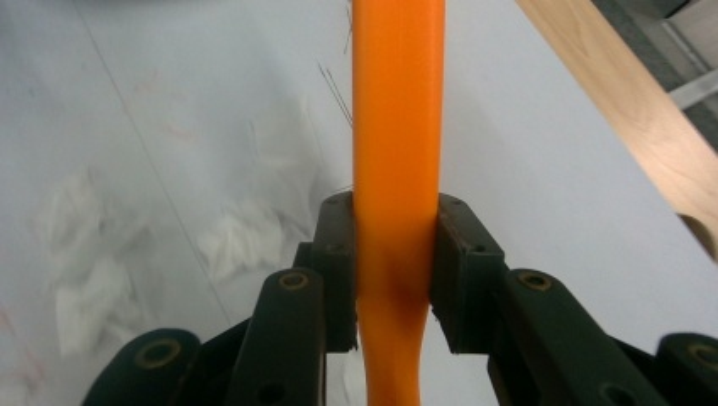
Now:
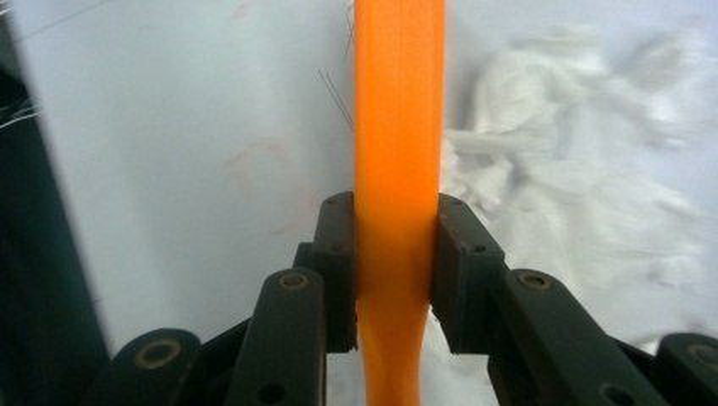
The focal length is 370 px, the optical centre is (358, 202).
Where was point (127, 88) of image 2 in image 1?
out of view
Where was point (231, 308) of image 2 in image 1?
out of view
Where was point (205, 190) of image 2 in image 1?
out of view
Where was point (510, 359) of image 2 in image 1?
on the gripper
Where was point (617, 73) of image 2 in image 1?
hidden
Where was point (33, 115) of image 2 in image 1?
out of view
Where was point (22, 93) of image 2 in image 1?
out of view
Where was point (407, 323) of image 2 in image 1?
moved
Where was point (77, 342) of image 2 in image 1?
out of view
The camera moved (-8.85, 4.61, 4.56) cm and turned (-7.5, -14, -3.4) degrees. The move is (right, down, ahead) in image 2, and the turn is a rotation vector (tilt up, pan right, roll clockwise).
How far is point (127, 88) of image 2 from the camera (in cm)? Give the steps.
Match in image 1: out of view, so can't triangulate
Depth ≈ 18.9 cm
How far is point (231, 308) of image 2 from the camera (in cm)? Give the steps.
Match in image 1: out of view, so can't triangulate
Depth ≈ 16.9 cm
